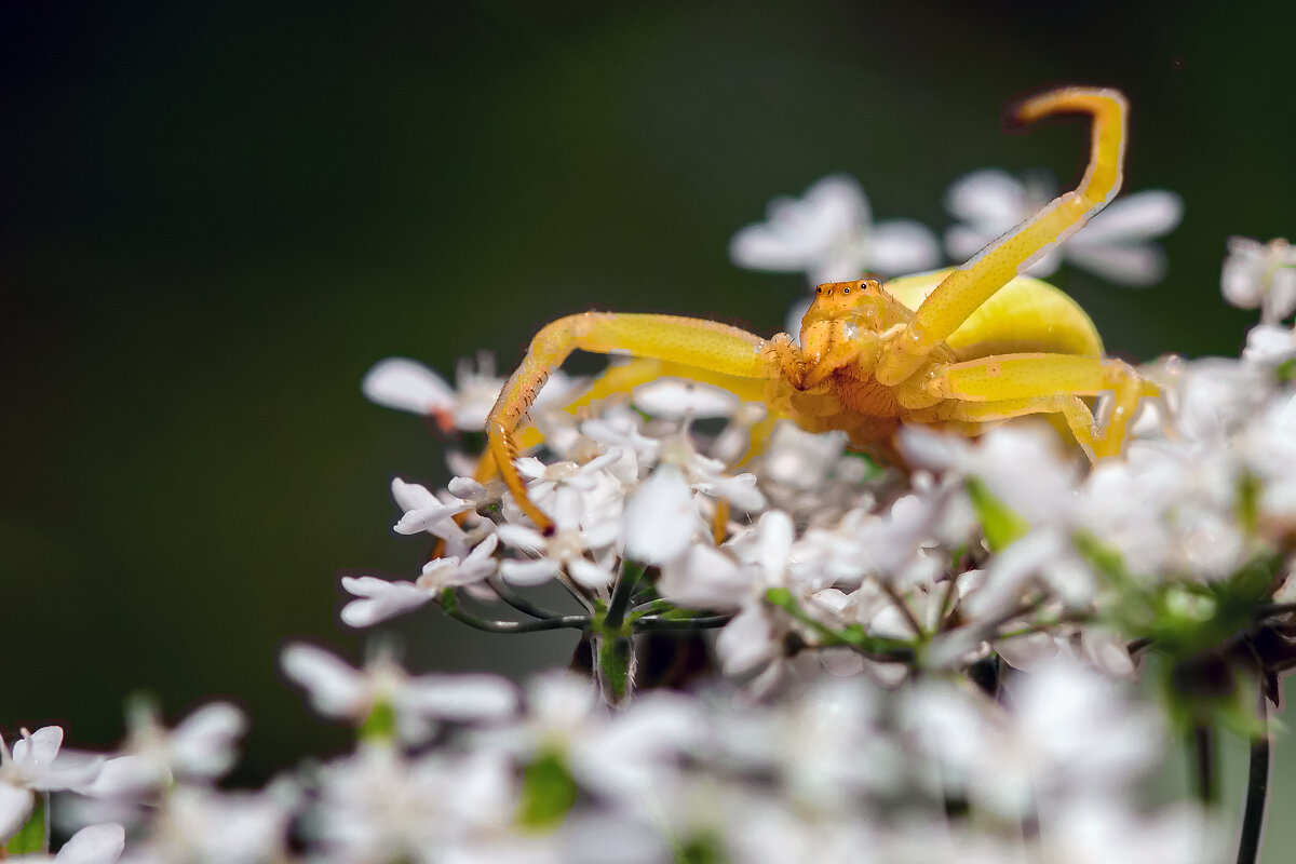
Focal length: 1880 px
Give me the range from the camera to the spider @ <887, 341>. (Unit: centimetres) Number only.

3.9

